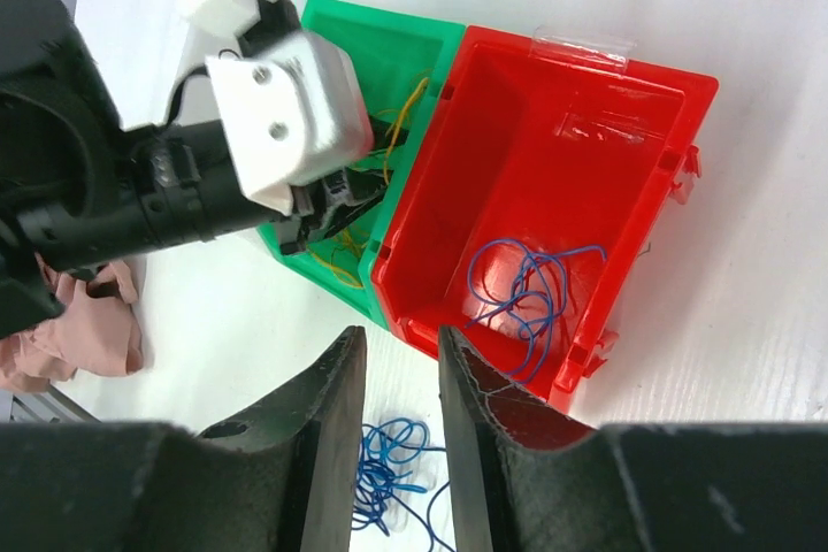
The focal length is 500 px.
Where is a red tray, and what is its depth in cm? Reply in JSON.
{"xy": [558, 155], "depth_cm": 29.7}
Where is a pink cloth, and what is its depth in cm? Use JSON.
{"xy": [86, 339], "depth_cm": 51.1}
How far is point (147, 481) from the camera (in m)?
0.032
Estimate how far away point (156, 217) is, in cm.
22.5
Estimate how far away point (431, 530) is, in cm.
34.0
